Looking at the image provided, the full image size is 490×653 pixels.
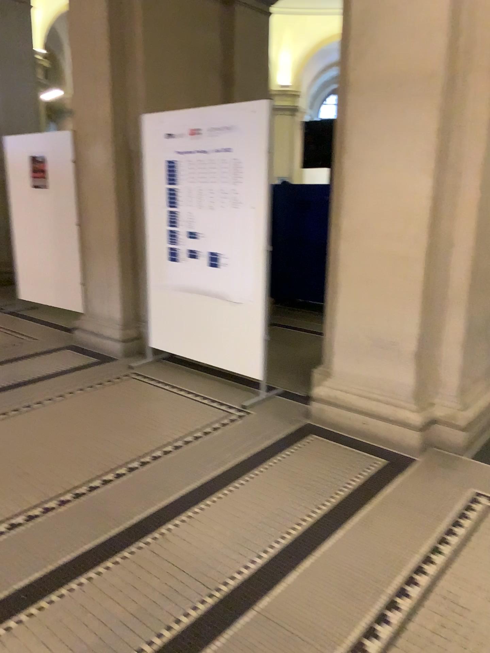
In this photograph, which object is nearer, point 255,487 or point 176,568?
point 176,568

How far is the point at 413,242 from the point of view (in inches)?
112

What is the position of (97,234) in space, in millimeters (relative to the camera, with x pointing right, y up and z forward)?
(-1272, 732, 4684)

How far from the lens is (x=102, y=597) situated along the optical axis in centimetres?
192

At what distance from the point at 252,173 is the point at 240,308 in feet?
3.01

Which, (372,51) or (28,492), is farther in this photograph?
(372,51)

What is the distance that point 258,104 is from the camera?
3402mm

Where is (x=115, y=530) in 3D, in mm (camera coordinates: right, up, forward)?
(-547, -895, 2293)

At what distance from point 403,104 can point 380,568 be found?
219 cm

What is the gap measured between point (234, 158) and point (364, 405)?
180 cm

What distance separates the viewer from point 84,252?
4832 mm

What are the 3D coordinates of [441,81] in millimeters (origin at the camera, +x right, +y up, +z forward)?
(957, 1153, 2625)

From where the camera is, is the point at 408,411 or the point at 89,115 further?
the point at 89,115

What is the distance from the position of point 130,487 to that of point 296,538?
0.86 metres

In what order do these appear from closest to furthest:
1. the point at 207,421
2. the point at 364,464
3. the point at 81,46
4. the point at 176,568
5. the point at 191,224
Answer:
the point at 176,568
the point at 364,464
the point at 207,421
the point at 191,224
the point at 81,46

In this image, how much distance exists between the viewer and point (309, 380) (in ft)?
13.4

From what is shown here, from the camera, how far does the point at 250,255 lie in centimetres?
362

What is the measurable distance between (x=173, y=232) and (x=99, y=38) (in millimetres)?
1686

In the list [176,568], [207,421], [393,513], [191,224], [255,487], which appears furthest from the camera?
[191,224]

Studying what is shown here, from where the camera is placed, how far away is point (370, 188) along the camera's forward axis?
3.00 meters

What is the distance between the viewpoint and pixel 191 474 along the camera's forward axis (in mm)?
2764

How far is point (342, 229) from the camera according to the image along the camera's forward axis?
10.4ft

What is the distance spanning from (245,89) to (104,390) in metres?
2.95
